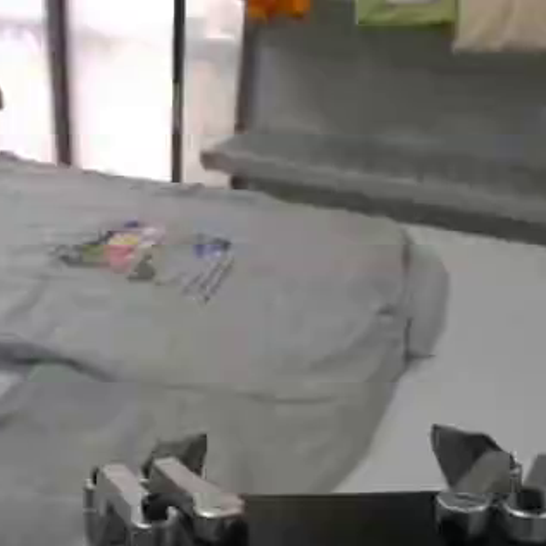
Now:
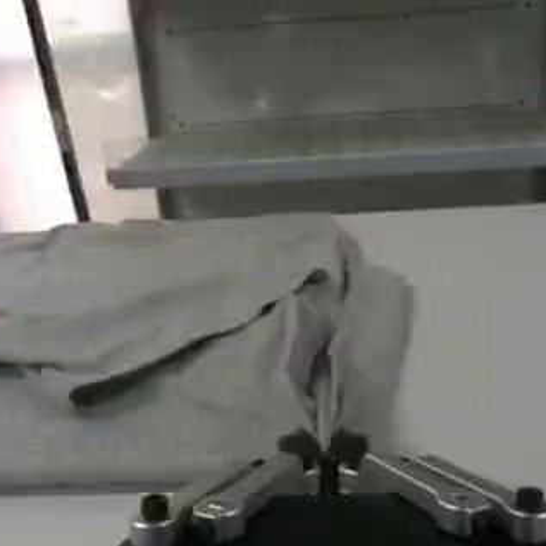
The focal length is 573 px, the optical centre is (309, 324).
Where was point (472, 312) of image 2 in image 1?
[480, 302]
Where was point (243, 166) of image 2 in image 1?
[316, 172]
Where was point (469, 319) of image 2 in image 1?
[477, 305]
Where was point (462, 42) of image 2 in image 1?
[522, 108]
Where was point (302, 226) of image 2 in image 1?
[372, 226]
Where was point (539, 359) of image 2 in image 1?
[516, 333]
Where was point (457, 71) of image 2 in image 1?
[512, 131]
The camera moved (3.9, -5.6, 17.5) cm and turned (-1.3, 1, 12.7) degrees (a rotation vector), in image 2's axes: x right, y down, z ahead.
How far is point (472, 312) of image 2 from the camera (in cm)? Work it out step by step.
In image 1: (480, 302)
Lens distortion: small
Corrected for the turn = (480, 302) rotated by (1.3, -1, -12.7) degrees = (459, 253)
Disparity in y = 253 - 312 = -59 px
Pixels from centre = 253 - 324 = -71 px
Depth = (focal length × move down - pixels from centre × move ahead) / disparity = (573 × (-5.6) - (-71) × 17.5) / (-59) = (-3208.8 - (-1242.5)) / (-59) = -1966.3 / (-59) = 33.3 cm
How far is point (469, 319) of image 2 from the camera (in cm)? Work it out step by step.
In image 1: (477, 305)
Lens distortion: small
Corrected for the turn = (477, 305) rotated by (1.3, -1, -12.7) degrees = (457, 257)
Disparity in y = 257 - 319 = -62 px
Pixels from centre = 257 - 324 = -67 px
Depth = (focal length × move down - pixels from centre × move ahead) / disparity = (573 × (-5.6) - (-67) × 17.5) / (-62) = (-3208.8 - (-1172.5)) / (-62) = -2036.3 / (-62) = 32.8 cm
